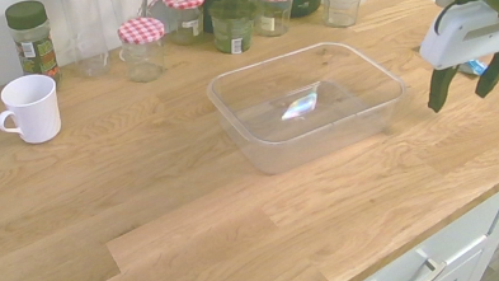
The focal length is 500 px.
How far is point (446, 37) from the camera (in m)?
0.605
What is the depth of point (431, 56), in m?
0.630
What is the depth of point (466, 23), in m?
0.598
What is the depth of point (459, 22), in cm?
59.4
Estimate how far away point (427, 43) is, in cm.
63.2
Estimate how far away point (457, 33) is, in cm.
60.5
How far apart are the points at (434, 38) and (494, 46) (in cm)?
9.7
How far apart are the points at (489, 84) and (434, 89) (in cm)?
9.4
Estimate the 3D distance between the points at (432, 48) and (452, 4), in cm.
6.0
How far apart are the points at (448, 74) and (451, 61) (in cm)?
3.4
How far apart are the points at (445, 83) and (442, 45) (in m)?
0.087
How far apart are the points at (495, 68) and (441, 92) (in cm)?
9.5
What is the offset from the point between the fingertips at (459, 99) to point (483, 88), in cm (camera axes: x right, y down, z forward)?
3.8, -1.7, 0.4
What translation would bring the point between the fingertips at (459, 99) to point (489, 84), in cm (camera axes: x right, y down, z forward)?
4.0, -2.2, -0.9
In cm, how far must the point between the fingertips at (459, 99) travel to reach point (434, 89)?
6.2
